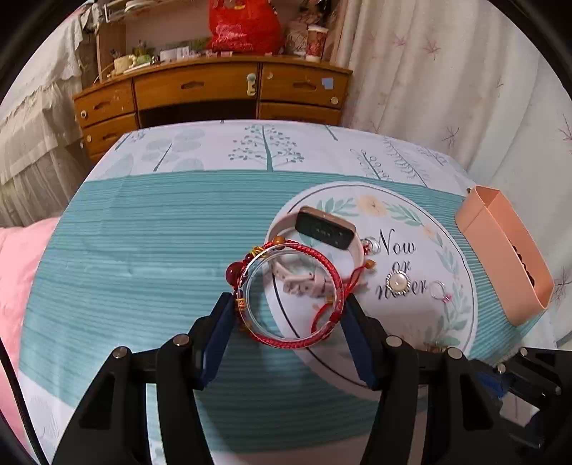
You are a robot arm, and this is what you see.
Operator: What's the distance from my viewpoint to the matt printed cloth at (171, 258)? Answer in centimetres.
Robot: 14.2 cm
Operator: How far into the scene is the spot at (323, 229), counting from the camera? Answer in centimetres.
Robot: 15.5 cm
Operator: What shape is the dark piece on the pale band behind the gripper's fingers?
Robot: The dark piece is oval.
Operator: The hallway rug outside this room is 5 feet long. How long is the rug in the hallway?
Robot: 5 feet
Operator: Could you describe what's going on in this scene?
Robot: A black two-fingered gripper is holding a red-edged bangle above a table covered with a teal and white cloth. Other small pieces of jewellery and an orange open box are on the table. Behind it are a wooden piece of furniture with drawers and pale patterned curtains.
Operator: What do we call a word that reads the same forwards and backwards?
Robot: A word like that is called a palindrome.
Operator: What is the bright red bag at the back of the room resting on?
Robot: It is resting on top of the wooden furniture with drawers.
